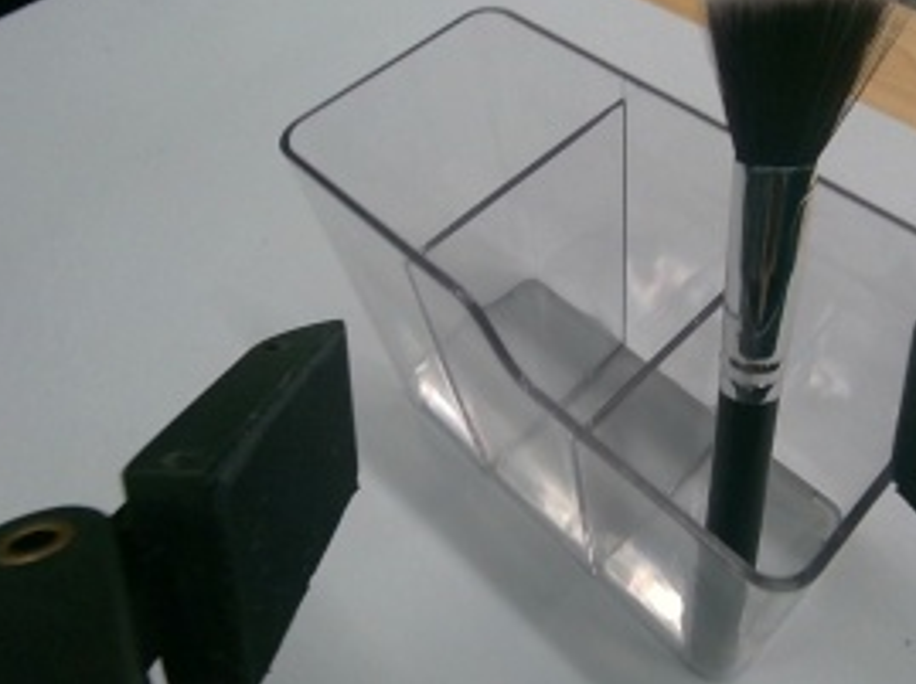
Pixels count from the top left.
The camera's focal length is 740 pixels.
Of the makeup brush near (801, 15) and the organizer near (587, 284), which has the smaller depth? The makeup brush.
For my lab report, what is the width of the shiny metal ferrule near (771, 188) in cm? 1.0 centimetres.
Using depth, how far is the makeup brush near (801, 15) from the shiny metal ferrule near (771, 188) in cm? 2.7 centimetres.
